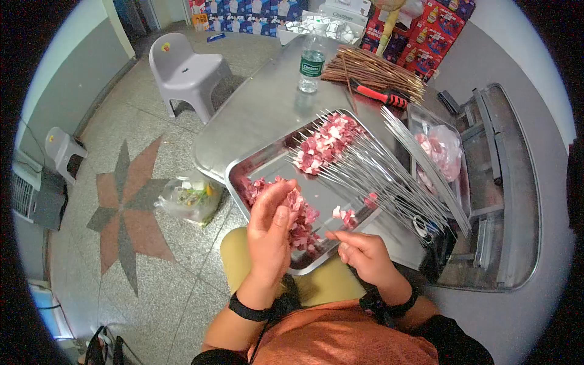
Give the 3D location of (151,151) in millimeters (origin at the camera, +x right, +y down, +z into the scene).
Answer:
(-974, -237, 958)

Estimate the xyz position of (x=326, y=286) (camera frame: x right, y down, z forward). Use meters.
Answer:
(0.069, 0.233, 0.387)

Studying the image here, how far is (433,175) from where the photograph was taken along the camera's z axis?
398 millimetres

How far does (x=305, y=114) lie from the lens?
1.850 ft

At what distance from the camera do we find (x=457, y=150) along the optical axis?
373 mm

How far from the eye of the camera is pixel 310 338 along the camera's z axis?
21.6 centimetres

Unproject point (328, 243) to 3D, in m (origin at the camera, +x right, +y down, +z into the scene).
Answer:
(0.066, 0.117, 0.367)

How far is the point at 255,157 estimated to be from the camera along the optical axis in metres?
0.43

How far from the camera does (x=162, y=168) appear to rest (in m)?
0.92

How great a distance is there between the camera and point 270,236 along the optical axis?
22.2 cm

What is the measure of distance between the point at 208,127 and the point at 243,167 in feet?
0.58

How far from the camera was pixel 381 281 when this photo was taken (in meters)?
0.23

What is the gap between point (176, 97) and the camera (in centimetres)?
90.5
